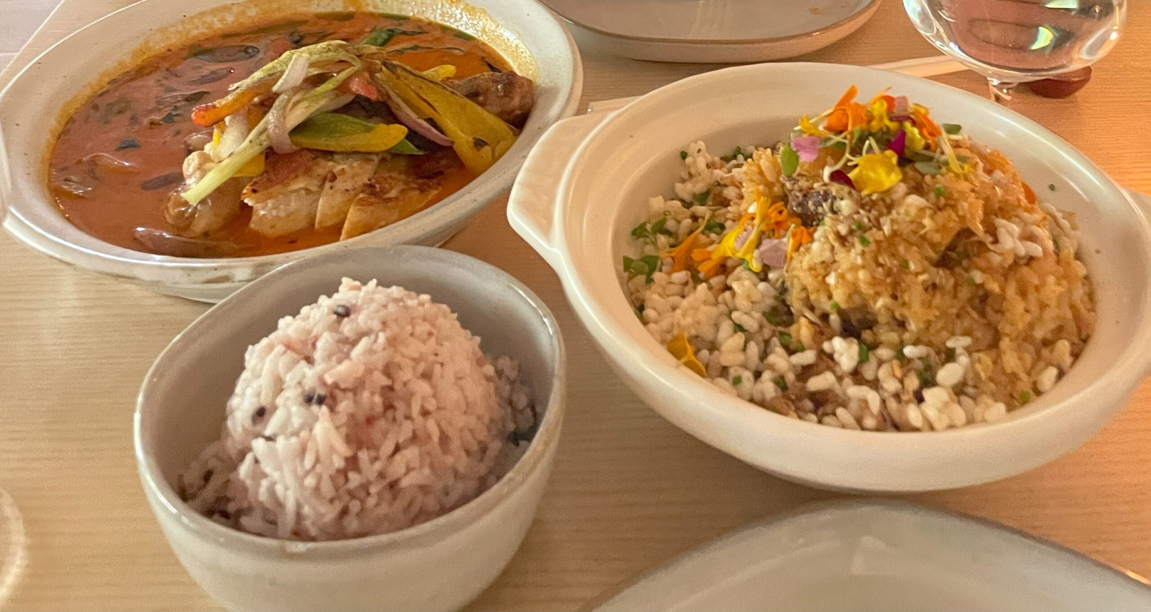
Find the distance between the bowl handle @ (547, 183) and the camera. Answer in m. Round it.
0.27
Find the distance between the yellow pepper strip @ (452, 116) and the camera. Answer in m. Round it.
0.33
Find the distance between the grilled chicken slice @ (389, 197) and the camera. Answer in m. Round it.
0.32
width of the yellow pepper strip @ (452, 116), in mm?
14
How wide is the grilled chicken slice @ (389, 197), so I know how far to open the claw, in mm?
18
